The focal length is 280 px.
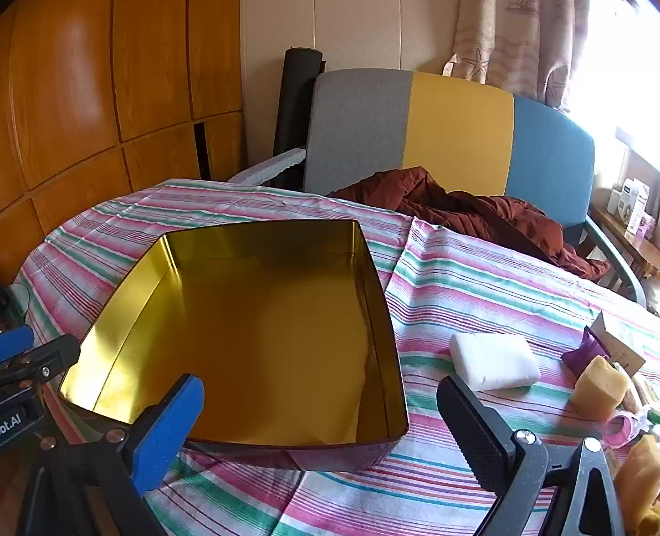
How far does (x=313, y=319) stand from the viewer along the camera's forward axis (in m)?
0.290

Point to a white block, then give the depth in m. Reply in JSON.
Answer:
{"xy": [493, 361], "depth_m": 0.226}

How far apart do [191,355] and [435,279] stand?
30.7 centimetres

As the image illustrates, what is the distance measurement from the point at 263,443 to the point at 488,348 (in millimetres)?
224

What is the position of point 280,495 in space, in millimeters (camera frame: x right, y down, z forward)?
(-33, 156, 145)

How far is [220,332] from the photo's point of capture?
272 millimetres

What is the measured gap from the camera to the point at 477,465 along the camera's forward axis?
0.065 m

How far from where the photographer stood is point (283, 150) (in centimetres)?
114.2

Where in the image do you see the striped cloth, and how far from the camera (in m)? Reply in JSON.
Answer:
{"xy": [457, 284], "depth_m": 0.345}

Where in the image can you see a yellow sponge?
(599, 386)

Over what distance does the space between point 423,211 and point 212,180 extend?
1.057m

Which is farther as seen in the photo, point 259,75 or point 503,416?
point 259,75

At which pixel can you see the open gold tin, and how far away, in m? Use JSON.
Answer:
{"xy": [257, 339], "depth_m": 0.267}

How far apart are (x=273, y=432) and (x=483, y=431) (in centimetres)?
17.1

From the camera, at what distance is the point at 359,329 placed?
0.279 meters

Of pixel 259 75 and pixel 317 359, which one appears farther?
pixel 259 75

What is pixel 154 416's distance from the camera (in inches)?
2.67

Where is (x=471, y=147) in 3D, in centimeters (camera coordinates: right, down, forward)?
(49.0, -42.7, 82.3)

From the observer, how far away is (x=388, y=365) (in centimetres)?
20.8

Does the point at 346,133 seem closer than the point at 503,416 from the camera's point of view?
No

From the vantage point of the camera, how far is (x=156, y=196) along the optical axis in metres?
0.642
